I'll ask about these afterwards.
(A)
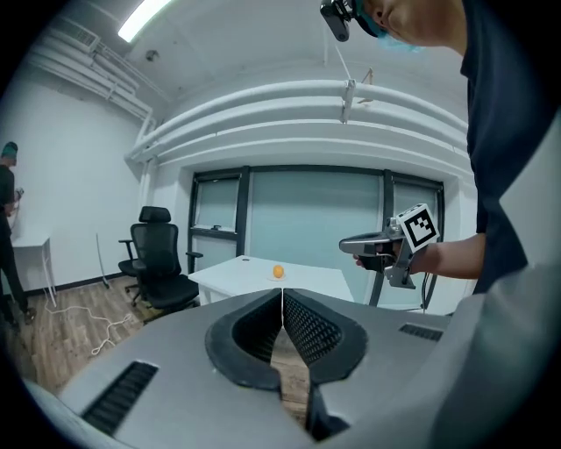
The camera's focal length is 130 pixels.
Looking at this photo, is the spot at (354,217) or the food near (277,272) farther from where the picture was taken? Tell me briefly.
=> The spot at (354,217), by depth.
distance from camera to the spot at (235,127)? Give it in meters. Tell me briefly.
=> About 1.11m.
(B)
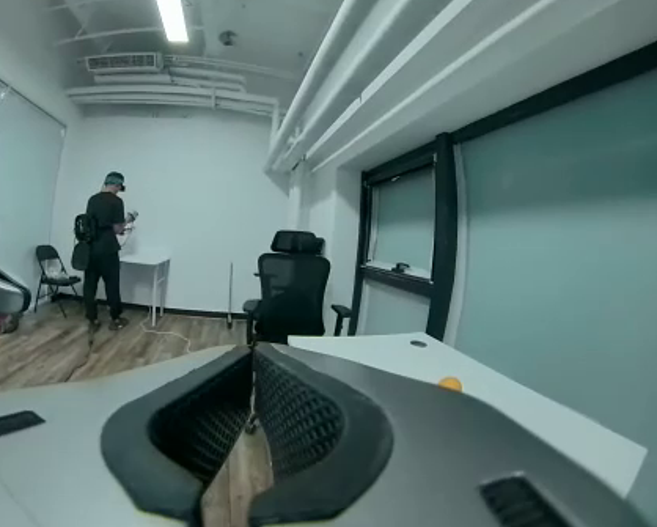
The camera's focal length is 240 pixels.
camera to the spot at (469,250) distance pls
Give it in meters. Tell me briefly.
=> Maybe 1.36m.
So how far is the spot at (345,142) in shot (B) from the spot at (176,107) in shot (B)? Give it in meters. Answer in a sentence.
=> I get 2.41m.
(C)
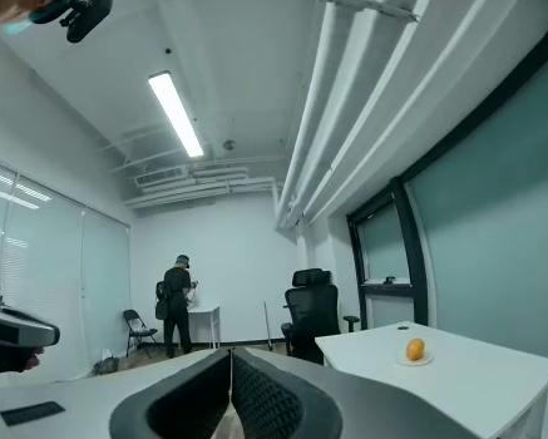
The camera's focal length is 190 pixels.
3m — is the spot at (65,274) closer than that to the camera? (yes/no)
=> Yes.
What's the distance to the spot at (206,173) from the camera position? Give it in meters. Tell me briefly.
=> Around 3.26m.
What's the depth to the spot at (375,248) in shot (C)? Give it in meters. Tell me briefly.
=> 2.07m or so.
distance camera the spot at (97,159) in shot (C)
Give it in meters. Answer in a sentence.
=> I'd estimate 2.33m.
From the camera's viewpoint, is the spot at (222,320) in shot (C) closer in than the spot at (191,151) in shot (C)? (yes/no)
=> No.
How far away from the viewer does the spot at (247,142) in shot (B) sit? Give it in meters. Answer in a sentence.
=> Its depth is about 2.81m.
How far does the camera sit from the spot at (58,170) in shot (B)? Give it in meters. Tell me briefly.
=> 1.60m or so.
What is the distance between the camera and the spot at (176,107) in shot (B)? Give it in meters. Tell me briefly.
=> Looks like 2.32m.
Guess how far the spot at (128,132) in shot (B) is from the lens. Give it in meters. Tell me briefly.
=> 2.07m.
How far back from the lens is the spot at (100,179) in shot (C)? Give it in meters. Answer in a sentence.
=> Its depth is about 2.39m.
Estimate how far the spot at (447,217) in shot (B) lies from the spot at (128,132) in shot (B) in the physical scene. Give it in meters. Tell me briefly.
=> Around 3.63m, point to point.
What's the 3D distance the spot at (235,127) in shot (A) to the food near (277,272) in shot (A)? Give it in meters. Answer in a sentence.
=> I'd say 1.37m.
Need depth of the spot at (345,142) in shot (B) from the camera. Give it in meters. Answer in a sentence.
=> That's 1.98m.
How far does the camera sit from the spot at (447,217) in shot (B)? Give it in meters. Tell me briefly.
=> Approximately 1.37m.
